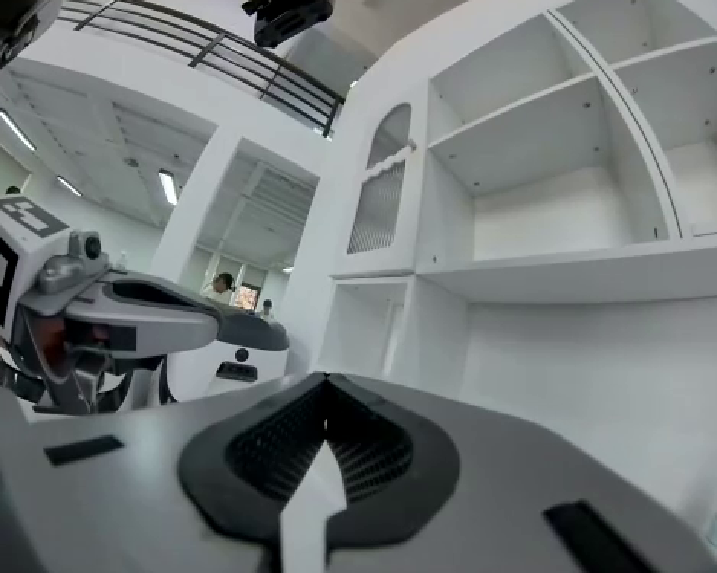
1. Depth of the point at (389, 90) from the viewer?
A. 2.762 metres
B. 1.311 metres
B
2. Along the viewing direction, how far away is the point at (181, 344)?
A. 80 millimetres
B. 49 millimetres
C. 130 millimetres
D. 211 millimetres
C
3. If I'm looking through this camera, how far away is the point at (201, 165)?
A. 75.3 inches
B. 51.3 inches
B
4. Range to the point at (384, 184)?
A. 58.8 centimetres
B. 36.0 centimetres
A
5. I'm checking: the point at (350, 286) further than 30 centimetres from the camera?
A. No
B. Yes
B
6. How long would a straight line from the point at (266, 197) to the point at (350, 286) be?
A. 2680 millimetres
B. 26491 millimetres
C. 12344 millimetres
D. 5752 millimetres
A
